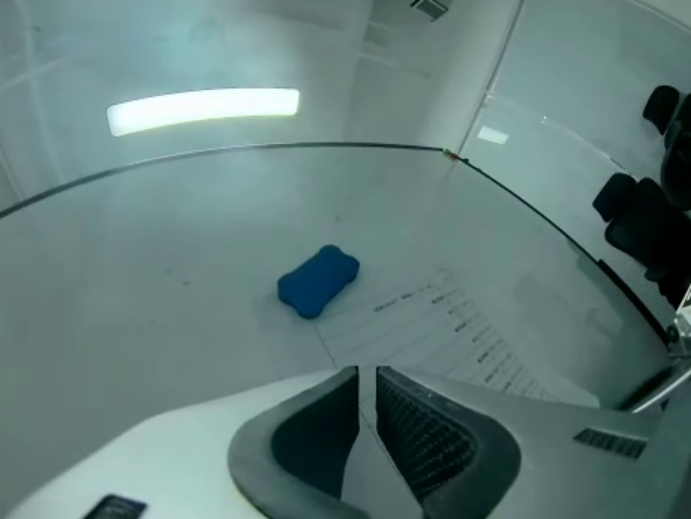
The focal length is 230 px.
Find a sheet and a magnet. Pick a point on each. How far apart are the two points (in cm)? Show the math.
Sheet: at (465, 327), depth ≈ 20.3 cm
Magnet: at (320, 282), depth ≈ 18.8 cm
Gap across the image ≈ 14.3 cm
Depth gap = 20.3 - 18.8 = 1.5 cm
Total distance = sqrt(gap across the image^2 + depth gap^2) = sqrt(14.3^2 + 1.5^2) = 14.4 cm
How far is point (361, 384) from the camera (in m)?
0.147
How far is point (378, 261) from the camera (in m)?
0.245
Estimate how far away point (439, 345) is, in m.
0.183
